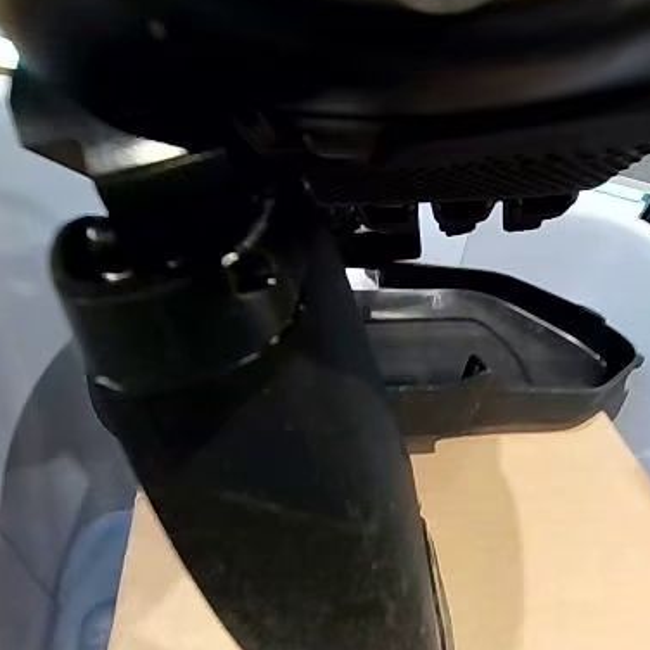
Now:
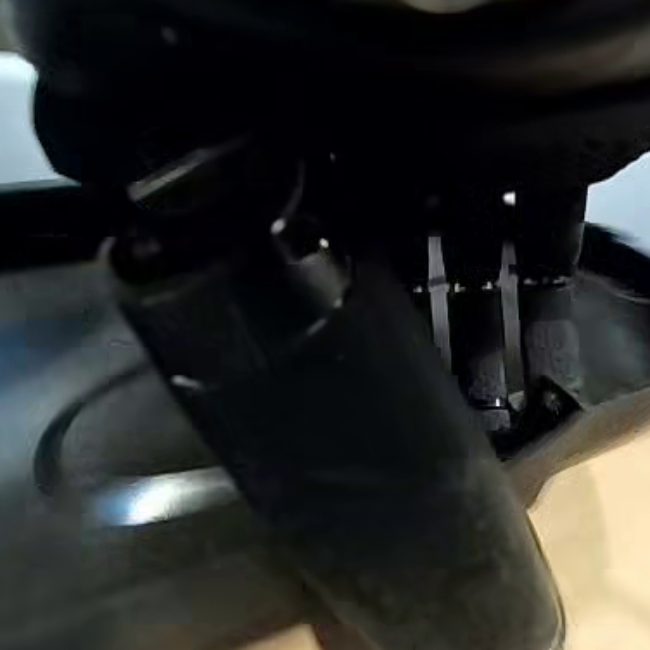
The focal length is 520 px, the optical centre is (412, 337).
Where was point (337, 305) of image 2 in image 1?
moved
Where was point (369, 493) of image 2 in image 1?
moved
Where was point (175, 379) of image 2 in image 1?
on the gripper
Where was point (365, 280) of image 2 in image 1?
on the gripper
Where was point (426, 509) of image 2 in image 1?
moved
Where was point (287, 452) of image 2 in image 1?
on the gripper
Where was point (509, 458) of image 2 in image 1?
on the gripper
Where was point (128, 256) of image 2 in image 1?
on the gripper
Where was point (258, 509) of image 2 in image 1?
on the gripper
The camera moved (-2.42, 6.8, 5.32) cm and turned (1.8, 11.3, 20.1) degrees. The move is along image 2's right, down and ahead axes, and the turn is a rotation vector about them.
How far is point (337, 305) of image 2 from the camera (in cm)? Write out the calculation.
In image 1: it moved, so can't triangulate
Depth ≈ 6.5 cm
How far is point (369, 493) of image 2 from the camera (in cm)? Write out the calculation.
In image 1: it moved, so can't triangulate
Depth ≈ 7.3 cm
